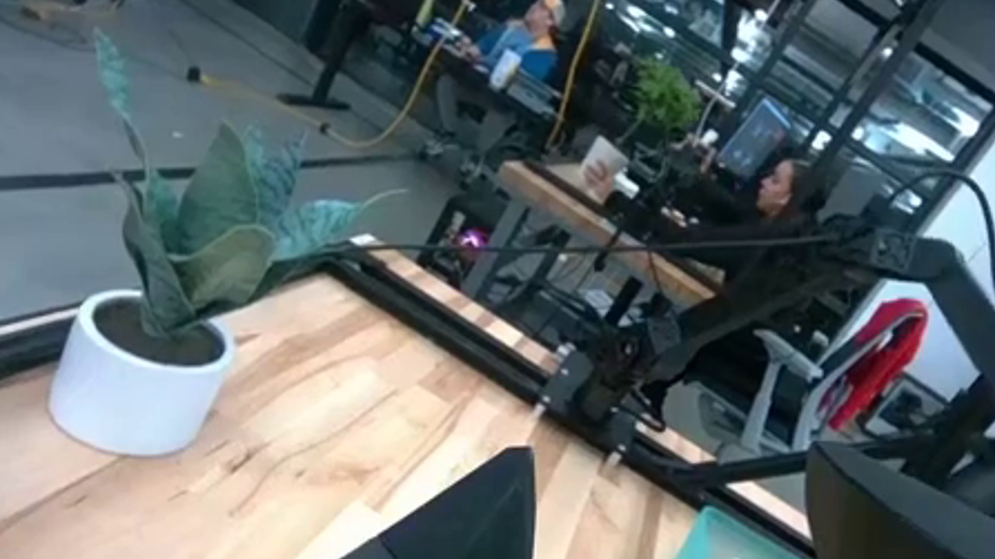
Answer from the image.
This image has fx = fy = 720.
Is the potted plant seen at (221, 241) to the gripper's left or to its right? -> The potted plant seen at (221, 241)? left.
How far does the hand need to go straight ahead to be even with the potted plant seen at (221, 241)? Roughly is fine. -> Something like 31 centimeters.
